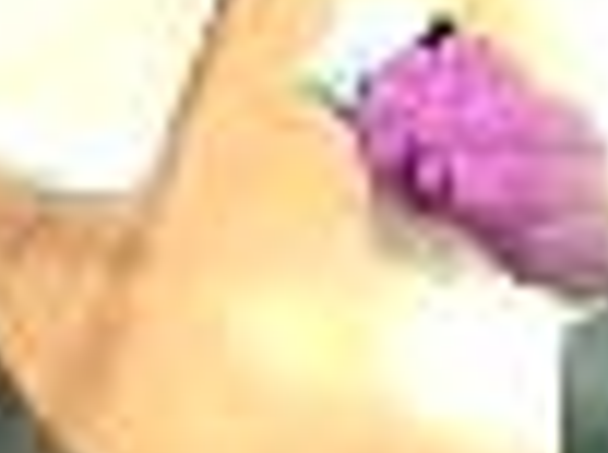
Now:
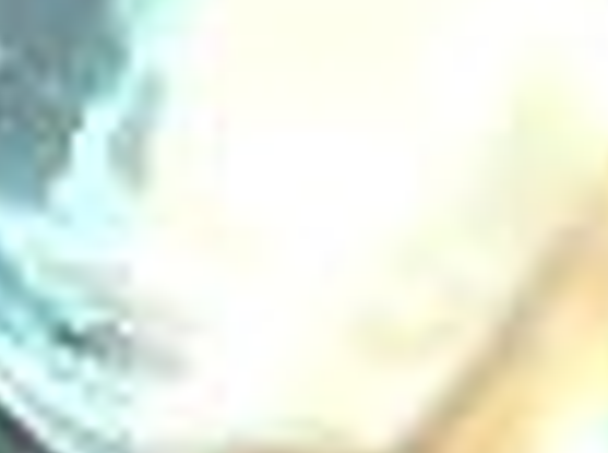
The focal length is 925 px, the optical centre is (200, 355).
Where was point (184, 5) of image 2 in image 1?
out of view
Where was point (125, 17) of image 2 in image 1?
out of view
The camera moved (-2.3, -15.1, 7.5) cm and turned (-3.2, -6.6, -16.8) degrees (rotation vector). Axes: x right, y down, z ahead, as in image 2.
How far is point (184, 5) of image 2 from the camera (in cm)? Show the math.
In image 1: out of view, so can't triangulate
Estimated depth ~ 47.6 cm
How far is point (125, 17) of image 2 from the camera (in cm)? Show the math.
In image 1: out of view, so can't triangulate
Estimated depth ~ 47.1 cm
